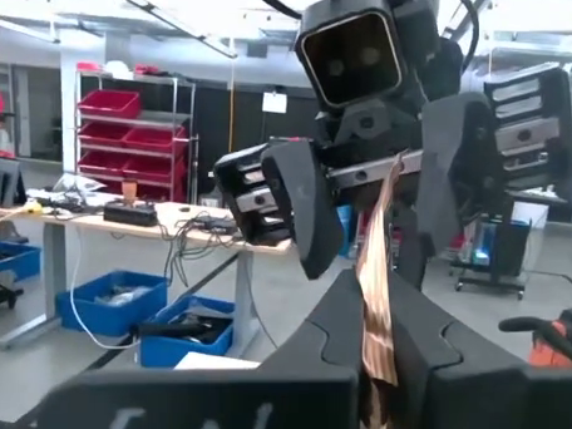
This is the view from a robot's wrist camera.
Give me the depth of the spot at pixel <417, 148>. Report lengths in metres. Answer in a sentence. It's about 0.21 m away.
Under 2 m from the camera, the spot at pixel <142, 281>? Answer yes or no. no
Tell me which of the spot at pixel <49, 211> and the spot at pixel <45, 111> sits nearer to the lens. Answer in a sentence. The spot at pixel <49, 211> is in front.
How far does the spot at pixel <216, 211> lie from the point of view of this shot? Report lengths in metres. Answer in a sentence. I'd say 2.50 m.
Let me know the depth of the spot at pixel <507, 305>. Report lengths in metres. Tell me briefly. Maybe 3.36 m.
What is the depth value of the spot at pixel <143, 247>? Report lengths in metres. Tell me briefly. About 3.87 m.
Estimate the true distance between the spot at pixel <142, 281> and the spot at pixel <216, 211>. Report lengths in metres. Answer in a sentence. I get 0.90 m.
